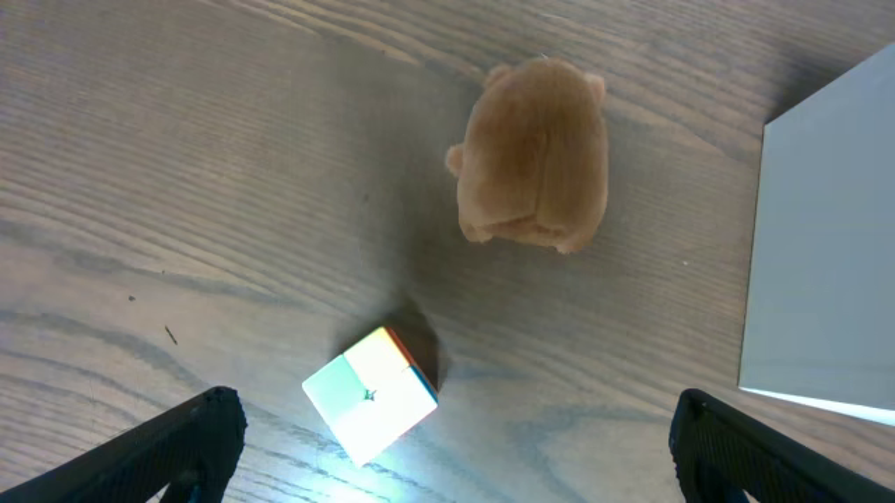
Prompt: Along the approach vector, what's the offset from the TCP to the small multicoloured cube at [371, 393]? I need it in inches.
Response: 3.9 in

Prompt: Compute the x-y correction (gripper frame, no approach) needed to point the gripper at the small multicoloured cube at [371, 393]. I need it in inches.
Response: left by 1.5 in and down by 3.5 in

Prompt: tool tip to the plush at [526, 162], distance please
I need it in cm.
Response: 15.8 cm

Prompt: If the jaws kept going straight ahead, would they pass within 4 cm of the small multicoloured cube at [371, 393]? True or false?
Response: false

